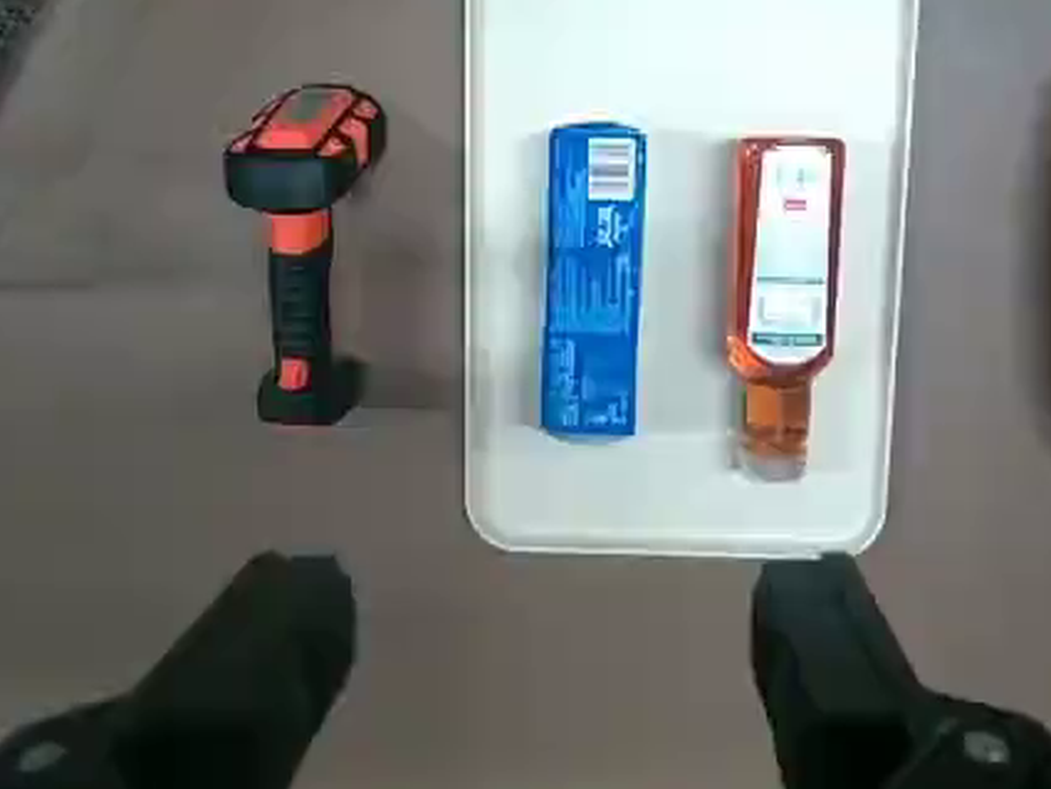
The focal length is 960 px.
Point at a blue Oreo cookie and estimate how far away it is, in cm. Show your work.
Location: (597, 278)
Edge pixels: (588, 437), (598, 123)
Apparent size = √((598 - 588)² + (437 - 123)²) = 314 px
True size ≈ 17.7 cm
Distance = focal length · true size / apparent size = 960 · 17.7 / 314 = 54.1 cm
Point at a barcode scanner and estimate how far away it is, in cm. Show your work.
Location: (305, 255)
Edge pixels: (304, 85), (304, 424)
Apparent size = 424 - 85 = 339 px
True size ≈ 19.6 cm
Distance = focal length · true size / apparent size = 960 · 19.6 / 339 = 55.5 cm
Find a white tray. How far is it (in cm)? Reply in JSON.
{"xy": [686, 505], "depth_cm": 61.1}
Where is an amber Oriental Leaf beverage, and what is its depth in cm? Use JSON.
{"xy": [785, 293], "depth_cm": 52.9}
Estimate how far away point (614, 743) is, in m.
0.635
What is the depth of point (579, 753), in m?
0.637
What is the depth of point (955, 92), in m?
0.568
